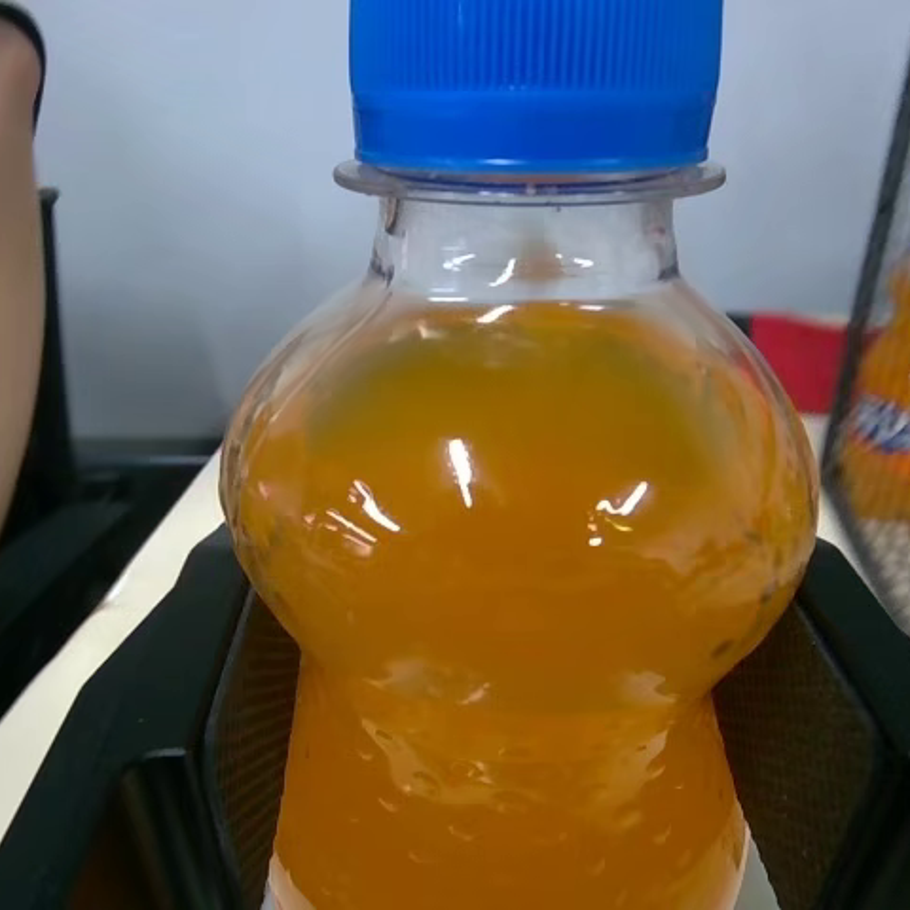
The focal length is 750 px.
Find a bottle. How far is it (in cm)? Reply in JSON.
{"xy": [436, 564], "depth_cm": 6.2}
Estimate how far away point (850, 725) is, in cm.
6.2
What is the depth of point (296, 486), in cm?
6.5
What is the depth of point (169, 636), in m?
0.068
